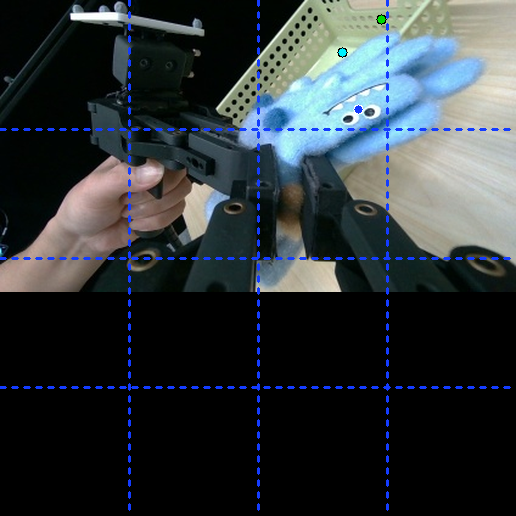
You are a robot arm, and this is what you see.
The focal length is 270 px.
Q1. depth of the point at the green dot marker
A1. 32 centimeters

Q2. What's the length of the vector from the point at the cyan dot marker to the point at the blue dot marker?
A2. 36 centimeters

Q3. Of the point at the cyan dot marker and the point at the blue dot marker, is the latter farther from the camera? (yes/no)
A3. No

